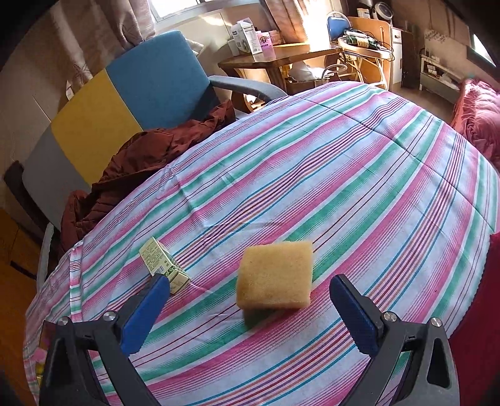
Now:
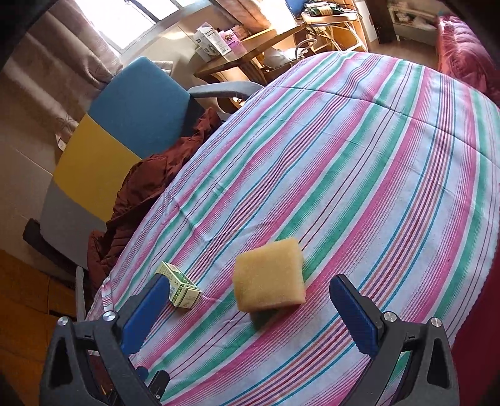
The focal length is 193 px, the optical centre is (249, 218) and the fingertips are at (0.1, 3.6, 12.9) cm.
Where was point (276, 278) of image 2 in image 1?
[288, 277]
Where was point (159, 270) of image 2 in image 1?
[148, 246]
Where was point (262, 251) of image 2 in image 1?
[275, 248]
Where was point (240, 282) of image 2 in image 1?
[246, 275]
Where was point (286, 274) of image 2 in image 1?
[298, 275]
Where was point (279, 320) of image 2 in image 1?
[274, 322]
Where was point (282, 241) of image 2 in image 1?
[295, 243]
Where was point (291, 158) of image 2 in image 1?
[309, 168]
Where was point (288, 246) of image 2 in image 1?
[304, 247]
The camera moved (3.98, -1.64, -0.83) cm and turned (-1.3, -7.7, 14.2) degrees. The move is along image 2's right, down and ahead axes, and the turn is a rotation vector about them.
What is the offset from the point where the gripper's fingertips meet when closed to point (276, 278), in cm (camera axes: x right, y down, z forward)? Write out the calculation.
Same point in image 1: (288, 277)
Lens distortion: small
With the camera's turn undone = (288, 277) rotated by (1.3, 7.7, -14.2) degrees = (329, 260)
Disparity in x = 329 - 276 = 53 px
Pixels from centre = 329 - 249 = 80 px
Depth = (focal length * move right - pixels from centre * move ahead) / disparity = (193 * 3.98 - 80 * (-0.83)) / 53 = (768.14 - (-66.4)) / 53 = 834.54 / 53 = 15.7 cm
Right of the camera: about 2.4 cm
Down from the camera: about 5.1 cm
Offset = (right, down, depth) - fingertips = (2.4, 5.1, 15.7) - (0.1, 3.6, 12.9) = (2.3, 1.5, 2.8) cm
Between the fingers? no
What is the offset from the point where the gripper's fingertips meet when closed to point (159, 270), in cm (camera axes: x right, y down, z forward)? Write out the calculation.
Same point in image 1: (148, 246)
Lens distortion: noticeable, but triangulation still works here
With the camera's turn undone = (148, 246) rotated by (1.3, 7.7, -14.2) degrees = (188, 260)
Disparity in x = 188 - 159 = 29 px
Pixels from centre = 188 - 249 = -61 px
Depth = (focal length * move right - pixels from centre * move ahead) / disparity = (193 * 3.98 - (-61) * (-0.83)) / 29 = (768.14 - 50.63) / 29 = 717.51 / 29 = 24.7 cm
Right of the camera: about -12.7 cm
Down from the camera: about 7.4 cm
Offset = (right, down, depth) - fingertips = (-12.7, 7.4, 24.7) - (0.1, 3.6, 12.9) = (-12.8, 3.8, 11.8) cm
Between the fingers? no
